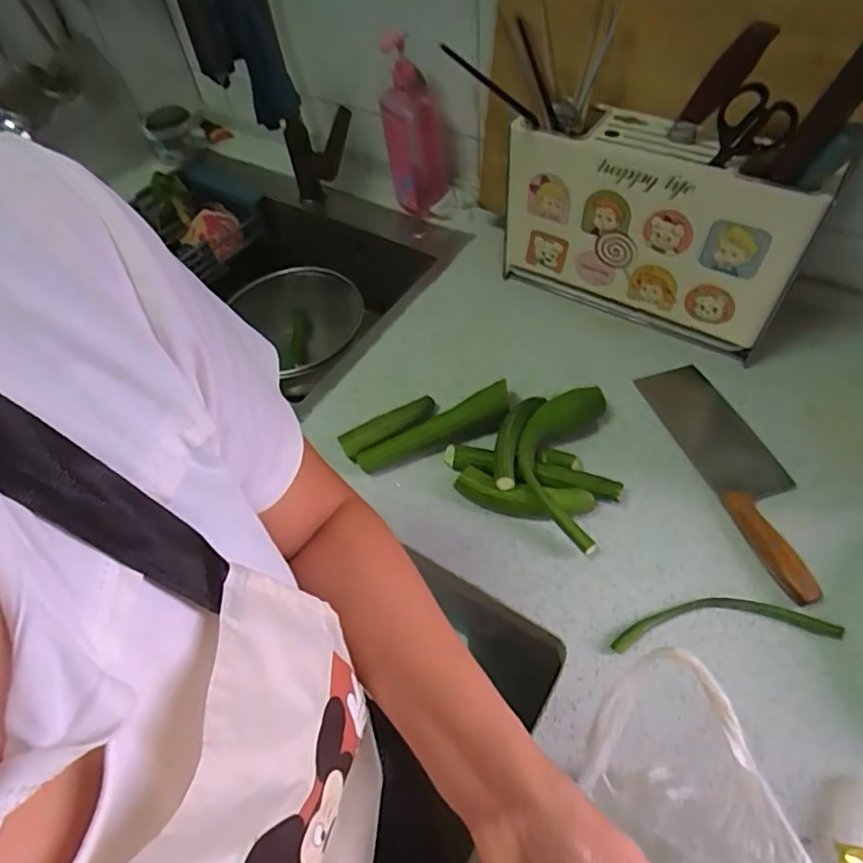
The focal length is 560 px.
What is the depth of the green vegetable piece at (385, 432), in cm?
69.3
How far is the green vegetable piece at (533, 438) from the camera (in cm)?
64.5
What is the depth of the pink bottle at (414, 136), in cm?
88.1
